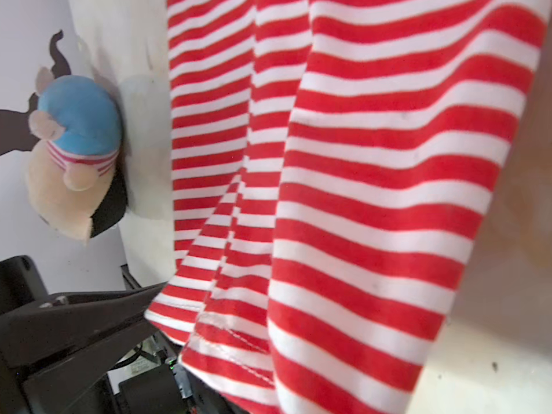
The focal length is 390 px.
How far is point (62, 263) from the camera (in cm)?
61.9
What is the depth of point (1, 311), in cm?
18.6
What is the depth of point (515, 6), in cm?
8.0
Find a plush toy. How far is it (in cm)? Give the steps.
Location: (77, 194)
Edge pixels: (31, 154), (118, 154)
Size in pixels = 118 - 31 = 87 px
Actual size ≈ 9.4 cm
Distance = focal length * actual size / size in pixels = 390 * 9.4 / 87 = 42.1 cm
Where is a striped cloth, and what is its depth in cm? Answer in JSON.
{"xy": [355, 42], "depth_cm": 11.0}
